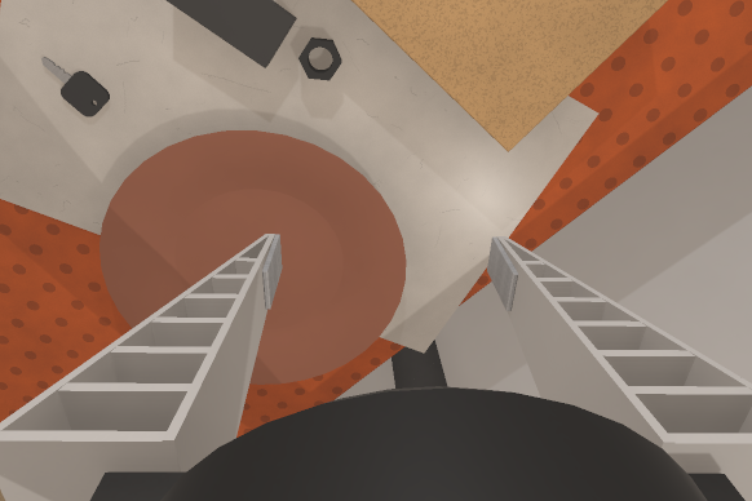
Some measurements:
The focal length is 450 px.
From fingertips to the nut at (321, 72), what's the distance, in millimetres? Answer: About 196 millimetres from the nut at (321, 72).
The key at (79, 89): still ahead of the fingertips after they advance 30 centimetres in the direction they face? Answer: nope
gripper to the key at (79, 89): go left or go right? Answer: Pretty sure it's left.
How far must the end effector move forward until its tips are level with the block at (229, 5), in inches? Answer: Roughly 7.1 inches ahead of the tips.
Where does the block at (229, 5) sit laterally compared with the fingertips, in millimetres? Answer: Around 90 millimetres left.
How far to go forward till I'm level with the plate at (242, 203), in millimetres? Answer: 199 millimetres from the fingertips.
